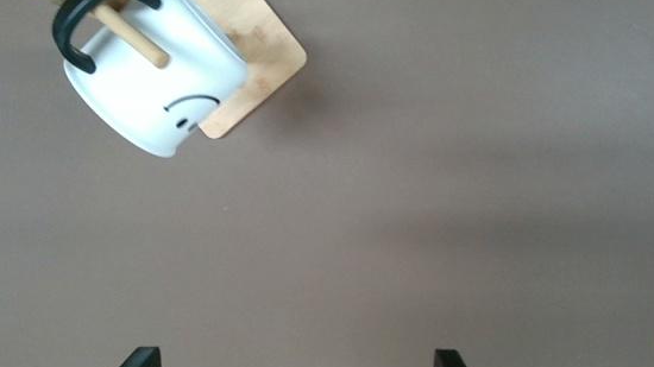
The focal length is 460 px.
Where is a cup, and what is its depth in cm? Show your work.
Position in the image: (152, 105)
Edge pixels: (90, 106), (194, 2)
Size in pixels = √((194 − 90)² + (106 − 2)²) = 147 px
Actual size ≈ 9.2 cm
Distance from the camera = focal length × actual size / size in pixels = 460 × 9.2 / 147 = 28.8 cm
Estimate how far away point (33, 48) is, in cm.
58.7
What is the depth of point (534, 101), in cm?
54.5
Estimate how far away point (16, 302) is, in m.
0.655
